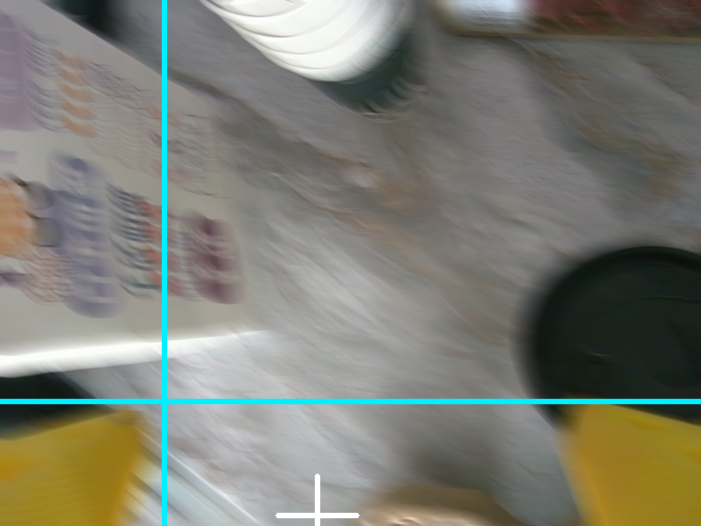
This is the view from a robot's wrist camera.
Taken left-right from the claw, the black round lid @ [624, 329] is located 10 centimeters to the right.
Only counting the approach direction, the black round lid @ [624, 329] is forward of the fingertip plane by 6 centimeters.
